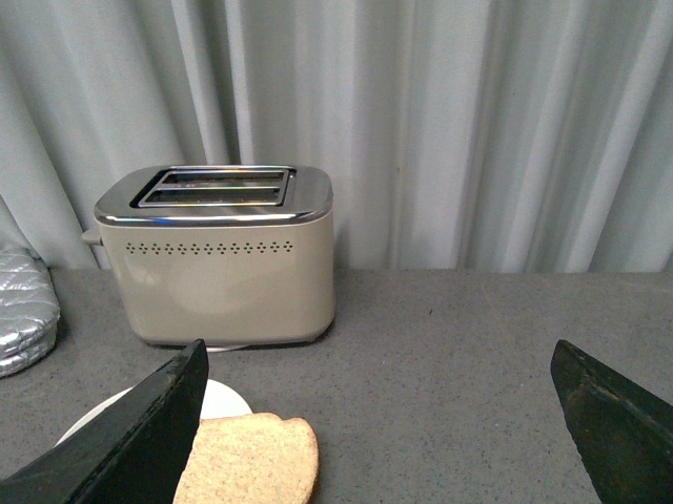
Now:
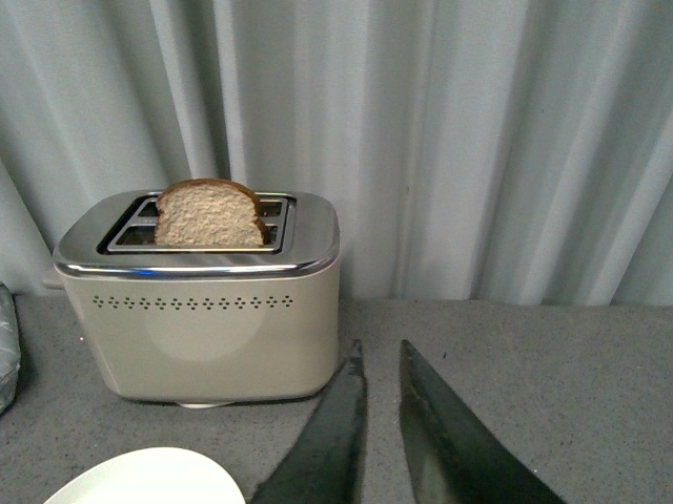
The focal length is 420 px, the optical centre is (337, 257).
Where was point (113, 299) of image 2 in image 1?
[142, 246]
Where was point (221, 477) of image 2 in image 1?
[232, 397]
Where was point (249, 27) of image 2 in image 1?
[256, 26]
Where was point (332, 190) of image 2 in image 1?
[330, 169]
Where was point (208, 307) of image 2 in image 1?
[222, 251]
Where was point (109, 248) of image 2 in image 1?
[140, 204]
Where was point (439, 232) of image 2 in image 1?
[426, 206]
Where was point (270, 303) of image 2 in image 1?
[274, 249]
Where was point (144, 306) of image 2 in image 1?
[168, 251]
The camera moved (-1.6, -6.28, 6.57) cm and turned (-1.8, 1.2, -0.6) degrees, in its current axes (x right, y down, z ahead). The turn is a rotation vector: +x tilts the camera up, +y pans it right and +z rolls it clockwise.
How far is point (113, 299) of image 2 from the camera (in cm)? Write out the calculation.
Same point in image 1: (142, 246)
Lens distortion: small
Corrected for the turn = (142, 246) rotated by (1.8, -1.2, 0.6) degrees = (131, 230)
Disparity in y = 230 - 299 = -69 px
Pixels from centre = 230 - 257 = -27 px
Depth = (focal length · move down - pixels from centre · move ahead) / disparity = (420 · (-6.28) - (-27) · 6.57) / (-69) = (-2637.6 - (-177.39)) / (-69) = -2460.21 / (-69) = 35.7 cm
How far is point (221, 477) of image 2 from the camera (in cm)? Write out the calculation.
Same point in image 1: (232, 397)
Lens distortion: small
Corrected for the turn = (232, 397) rotated by (1.8, -1.2, 0.6) degrees = (222, 382)
Disparity in y = 382 - 477 = -95 px
Pixels from centre = 382 - 257 = 125 px
Depth = (focal length · move down - pixels from centre · move ahead) / disparity = (420 · (-6.28) - 125 · 6.57) / (-95) = (-2637.6 - 821.25) / (-95) = -3458.85 / (-95) = 36.4 cm
